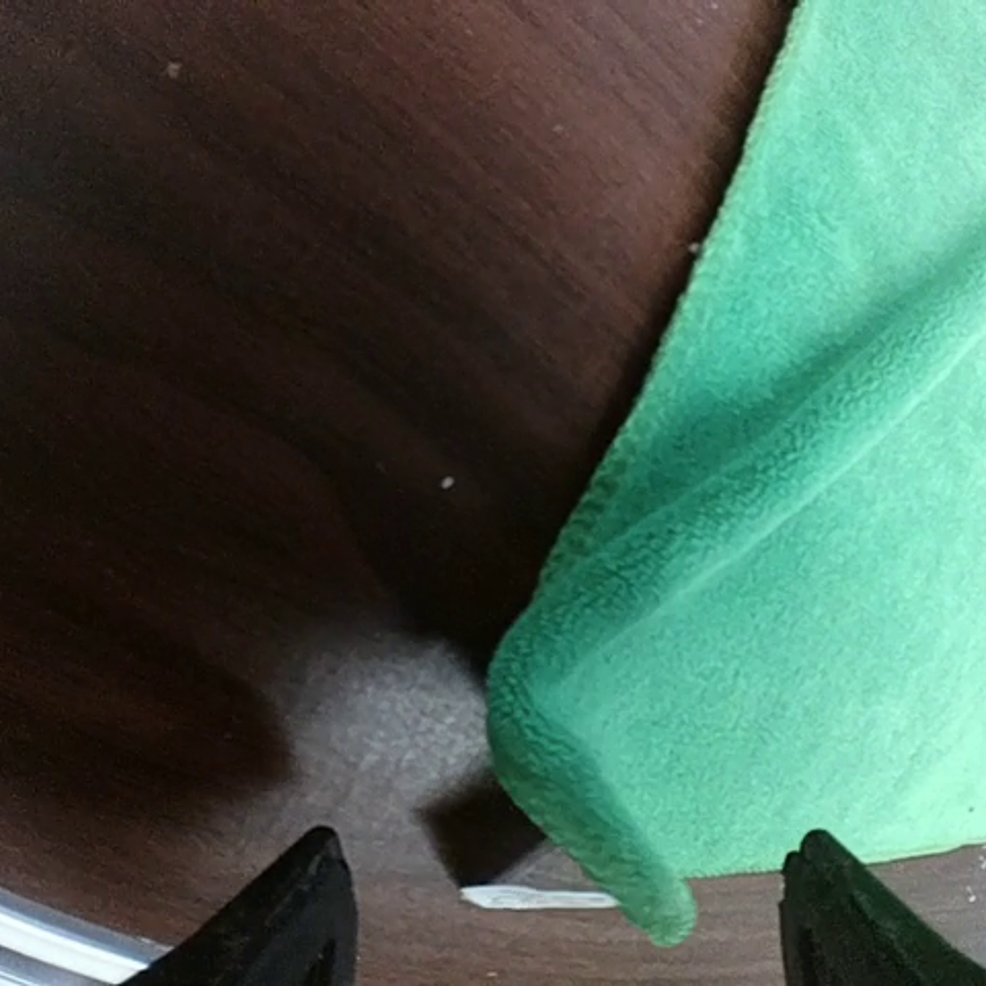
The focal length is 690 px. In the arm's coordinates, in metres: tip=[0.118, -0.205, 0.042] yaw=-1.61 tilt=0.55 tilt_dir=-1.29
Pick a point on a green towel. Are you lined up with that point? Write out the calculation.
Green towel: pixel (861, 584)
Spot straight below the gripper: (563, 867)
Error right in the picture ≈ 0.102 m
Error up in the picture ≈ 0.016 m
Picture right, in the arm's axes = (cos(yaw), sin(yaw)) = (cos(-1.61), sin(-1.61)) = (-0.039, -0.999)
Picture up, in the arm's axes = (-sin(yaw), cos(yaw)) = (0.999, -0.039)
Move = error right × picture right + error up × picture up = 0.102 × (-0.039, -0.999) + 0.016 × (0.999, -0.039) = (0.012, -0.103) m
Target = tip + move = (0.118, -0.205) + (0.012, -0.103) = (0.130, -0.308) m
Length of the move = √(0.012² + (-0.103)²) = 0.104 m
Lined up (within 0.02 m)? 0.104 ≥ 0.02, so no
